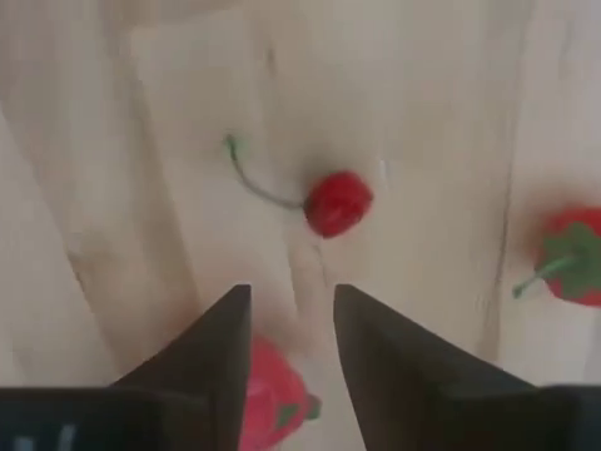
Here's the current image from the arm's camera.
Estimate the camera's range to the stemmed cherry at x=338, y=203.
Approximately 14.8 cm.
Estimate the camera's range to the surface at x=369, y=127.
Approximately 15.4 cm.
Estimate the camera's range to the surface at x=40, y=118.
Approximately 13.6 cm.
Estimate the camera's range to the surface at x=97, y=239.
Approximately 16.0 cm.
Estimate the camera's range to the surface at x=8, y=181.
Approximately 14.5 cm.
